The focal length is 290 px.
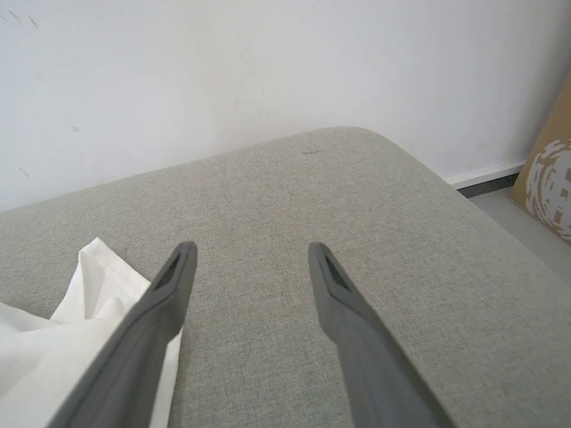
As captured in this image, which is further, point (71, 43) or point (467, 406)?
point (71, 43)

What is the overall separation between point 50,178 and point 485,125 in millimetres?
877

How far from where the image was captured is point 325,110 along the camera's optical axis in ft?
1.768

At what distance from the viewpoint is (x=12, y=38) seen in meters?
0.340

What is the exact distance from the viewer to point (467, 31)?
1.688 feet

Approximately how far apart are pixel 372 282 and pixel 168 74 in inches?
16.18

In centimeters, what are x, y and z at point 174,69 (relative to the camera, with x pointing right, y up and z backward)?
(-16.8, 21.9, -42.5)

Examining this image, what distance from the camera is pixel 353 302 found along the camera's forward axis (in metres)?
0.082

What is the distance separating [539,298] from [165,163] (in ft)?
1.707

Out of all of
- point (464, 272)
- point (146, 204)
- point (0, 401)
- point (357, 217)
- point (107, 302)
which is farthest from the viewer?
point (146, 204)

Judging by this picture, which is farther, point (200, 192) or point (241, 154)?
point (241, 154)

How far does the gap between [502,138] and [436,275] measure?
25.43 inches

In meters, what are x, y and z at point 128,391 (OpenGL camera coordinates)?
(-0.032, -0.037, -0.057)

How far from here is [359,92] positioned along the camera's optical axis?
21.04 inches

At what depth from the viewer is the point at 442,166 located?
0.713 meters

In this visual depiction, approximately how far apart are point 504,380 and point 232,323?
16.5 cm

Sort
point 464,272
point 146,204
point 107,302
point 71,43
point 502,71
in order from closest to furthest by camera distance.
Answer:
point 107,302, point 464,272, point 146,204, point 71,43, point 502,71

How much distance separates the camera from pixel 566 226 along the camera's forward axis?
661mm

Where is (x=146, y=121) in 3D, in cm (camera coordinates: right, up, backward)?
(-23.2, 15.4, -46.2)

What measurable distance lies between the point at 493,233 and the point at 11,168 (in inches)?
26.83

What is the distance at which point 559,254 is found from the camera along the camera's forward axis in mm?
653

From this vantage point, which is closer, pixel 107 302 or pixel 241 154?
pixel 107 302

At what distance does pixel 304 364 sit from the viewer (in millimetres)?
181
